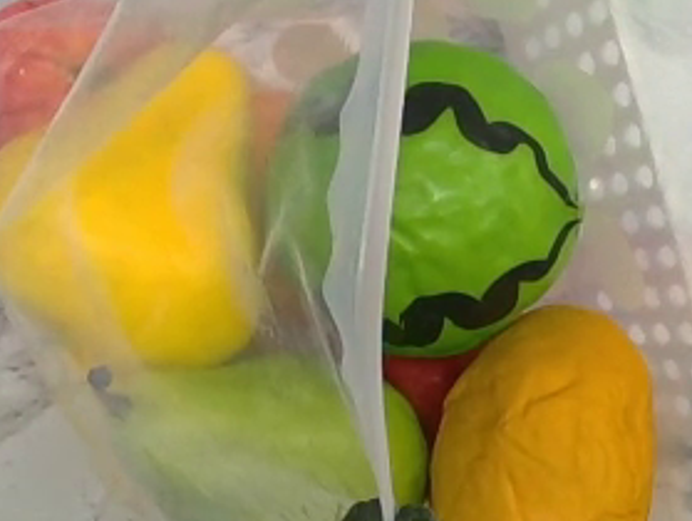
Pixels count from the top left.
<question>how far away is pixel x=554, y=388 from the camera in this shot
Answer in centimeters. No need to be exact. Digits only.</question>
<answer>23</answer>
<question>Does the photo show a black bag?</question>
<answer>No</answer>
<question>Is the food at x=479, y=229 less than 56 cm out from the lens? Don't guess: give can't see it if it isn't shown.</question>
<answer>Yes</answer>
<question>Pixel x=107, y=102 is how far from pixel x=318, y=450 (centimeters)? No need to be exact. Digits only.</question>
<answer>10</answer>
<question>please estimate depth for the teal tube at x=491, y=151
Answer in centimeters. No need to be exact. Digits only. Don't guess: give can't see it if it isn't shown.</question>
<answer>can't see it</answer>
